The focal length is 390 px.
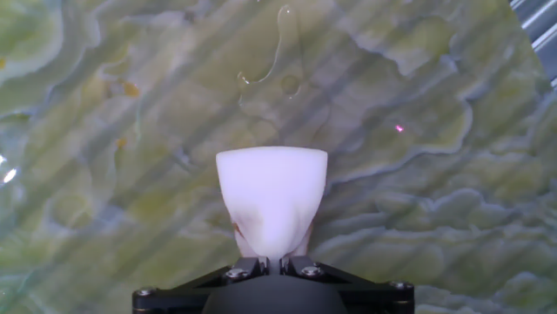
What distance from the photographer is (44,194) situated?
269 mm

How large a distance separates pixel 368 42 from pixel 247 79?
9.0 cm

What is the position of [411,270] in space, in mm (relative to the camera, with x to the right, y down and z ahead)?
(114, 103, 346)

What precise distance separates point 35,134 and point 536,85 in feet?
1.217

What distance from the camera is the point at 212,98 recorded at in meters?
0.271

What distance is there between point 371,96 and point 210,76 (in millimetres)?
118

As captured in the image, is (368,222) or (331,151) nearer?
(331,151)

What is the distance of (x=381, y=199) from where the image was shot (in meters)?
0.319

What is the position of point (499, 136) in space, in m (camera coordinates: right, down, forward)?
(0.179, -0.014, 0.322)

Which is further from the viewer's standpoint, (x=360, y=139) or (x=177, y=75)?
(x=360, y=139)

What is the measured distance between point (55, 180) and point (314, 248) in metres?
0.197

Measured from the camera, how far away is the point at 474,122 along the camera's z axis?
0.314 metres

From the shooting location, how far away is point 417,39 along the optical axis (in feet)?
0.938

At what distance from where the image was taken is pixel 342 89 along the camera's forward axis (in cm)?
28.6

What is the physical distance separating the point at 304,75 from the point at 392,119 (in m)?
0.078

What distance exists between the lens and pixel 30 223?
0.272m

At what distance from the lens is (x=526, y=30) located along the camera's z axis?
0.302m

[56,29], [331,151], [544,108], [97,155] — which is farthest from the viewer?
[544,108]

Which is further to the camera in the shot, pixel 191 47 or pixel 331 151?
pixel 331 151

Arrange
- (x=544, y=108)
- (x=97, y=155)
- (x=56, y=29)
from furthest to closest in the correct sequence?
(x=544, y=108) > (x=97, y=155) > (x=56, y=29)

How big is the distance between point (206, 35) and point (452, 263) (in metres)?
0.283

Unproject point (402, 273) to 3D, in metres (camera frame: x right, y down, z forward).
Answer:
(0.106, 0.105, 0.345)

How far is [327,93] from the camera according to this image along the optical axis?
28.5cm
